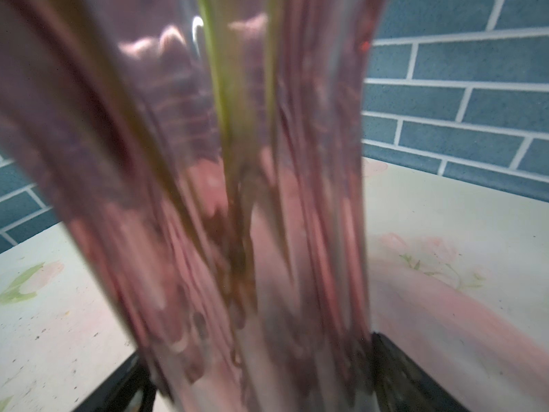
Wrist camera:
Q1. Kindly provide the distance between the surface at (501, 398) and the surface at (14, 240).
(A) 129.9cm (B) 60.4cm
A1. (B)

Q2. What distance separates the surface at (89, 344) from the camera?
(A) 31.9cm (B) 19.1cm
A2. (B)

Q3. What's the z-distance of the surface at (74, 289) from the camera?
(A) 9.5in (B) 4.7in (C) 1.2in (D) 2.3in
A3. (A)

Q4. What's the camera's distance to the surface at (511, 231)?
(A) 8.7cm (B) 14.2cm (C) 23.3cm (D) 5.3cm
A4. (C)

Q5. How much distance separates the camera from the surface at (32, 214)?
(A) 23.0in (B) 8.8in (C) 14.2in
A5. (C)

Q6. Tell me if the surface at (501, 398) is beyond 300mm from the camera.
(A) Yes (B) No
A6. (B)

